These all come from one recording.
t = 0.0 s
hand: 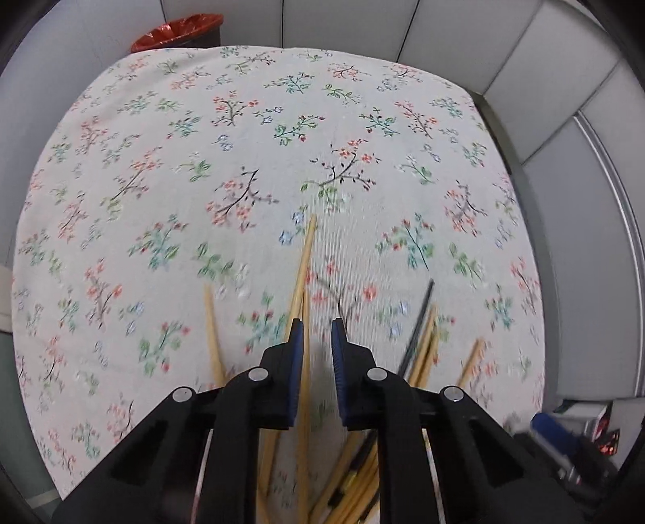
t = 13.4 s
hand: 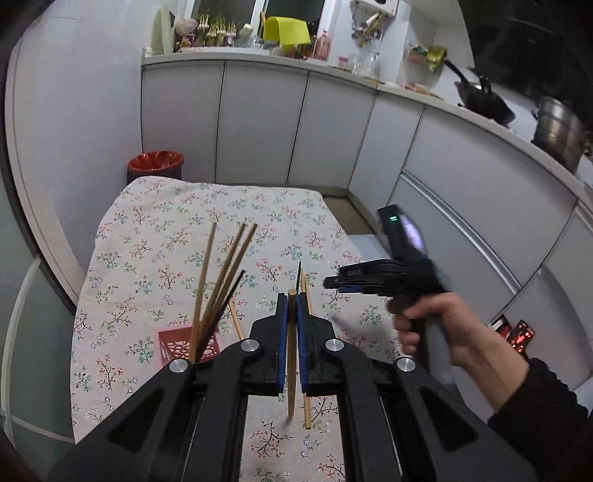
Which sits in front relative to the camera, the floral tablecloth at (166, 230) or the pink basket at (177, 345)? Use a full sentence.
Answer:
Between the floral tablecloth at (166, 230) and the pink basket at (177, 345), the one more in the foreground is the pink basket.
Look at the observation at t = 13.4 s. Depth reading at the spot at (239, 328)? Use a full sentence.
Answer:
The distance from the camera to the spot at (239, 328) is 338 mm.
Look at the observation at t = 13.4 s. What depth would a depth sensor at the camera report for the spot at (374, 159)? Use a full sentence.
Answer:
The z-distance from the camera to the spot at (374, 159) is 1103 mm.
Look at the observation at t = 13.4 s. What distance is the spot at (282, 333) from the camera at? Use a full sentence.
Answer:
Relative to the camera, the spot at (282, 333) sits at a depth of 86 mm.
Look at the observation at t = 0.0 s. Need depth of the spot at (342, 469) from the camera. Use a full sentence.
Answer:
The camera is separated from the spot at (342, 469) by 134 mm.
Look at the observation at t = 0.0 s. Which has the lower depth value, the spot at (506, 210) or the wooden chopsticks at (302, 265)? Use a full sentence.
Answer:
Measured from the camera, the closer of the spot at (506, 210) and the wooden chopsticks at (302, 265) is the wooden chopsticks at (302, 265).
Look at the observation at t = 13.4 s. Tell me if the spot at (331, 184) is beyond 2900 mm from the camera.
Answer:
no
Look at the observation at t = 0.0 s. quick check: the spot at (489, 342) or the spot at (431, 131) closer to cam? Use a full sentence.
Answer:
Out of the spot at (489, 342) and the spot at (431, 131), closest to the camera is the spot at (489, 342).
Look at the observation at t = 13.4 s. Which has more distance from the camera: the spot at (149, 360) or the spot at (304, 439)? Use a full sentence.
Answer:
Of the spot at (304, 439) and the spot at (149, 360), the one farther from the camera is the spot at (149, 360).
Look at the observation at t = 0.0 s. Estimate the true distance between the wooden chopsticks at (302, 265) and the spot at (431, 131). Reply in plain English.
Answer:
Straight-line distance, the wooden chopsticks at (302, 265) to the spot at (431, 131): 205 mm.
